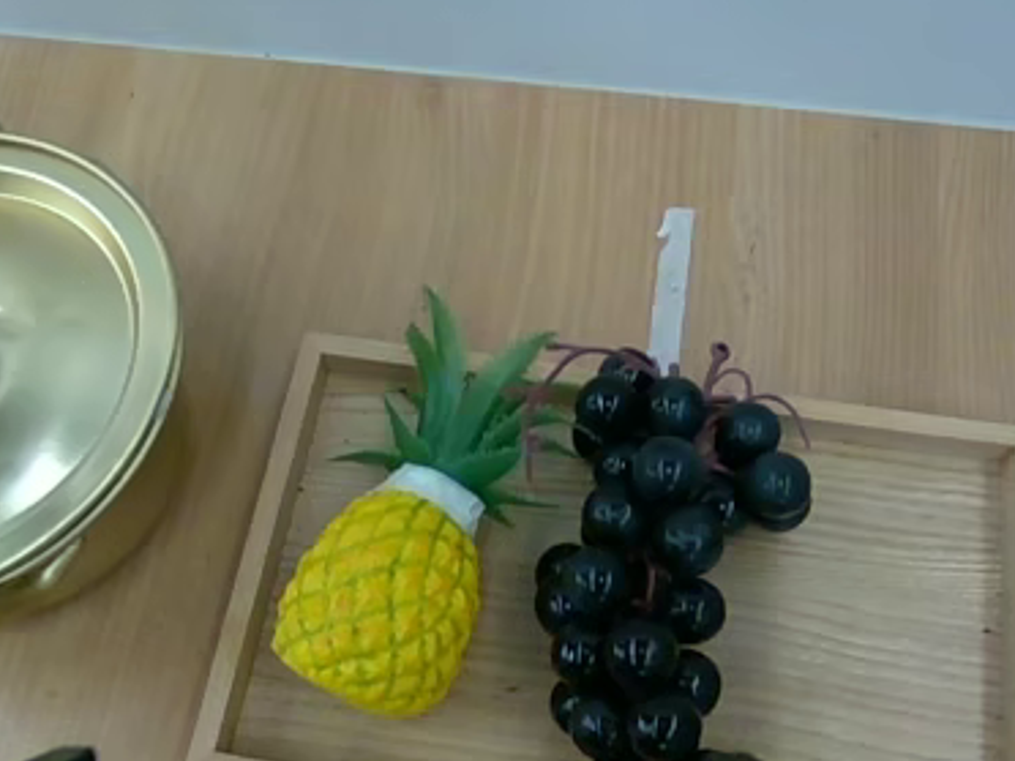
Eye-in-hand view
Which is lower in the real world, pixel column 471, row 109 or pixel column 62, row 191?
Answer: Pixel column 471, row 109 is lower.
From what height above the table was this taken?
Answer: The camera is at 353mm.
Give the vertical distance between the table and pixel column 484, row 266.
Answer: Its height is 0mm.
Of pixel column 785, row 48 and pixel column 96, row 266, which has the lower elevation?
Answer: Pixel column 785, row 48 is lower.
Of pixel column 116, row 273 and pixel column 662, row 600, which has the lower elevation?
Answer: It's pixel column 662, row 600.
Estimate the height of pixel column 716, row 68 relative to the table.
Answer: Its height is 16mm.
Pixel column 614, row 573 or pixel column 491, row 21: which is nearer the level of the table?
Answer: Pixel column 491, row 21 is lower.
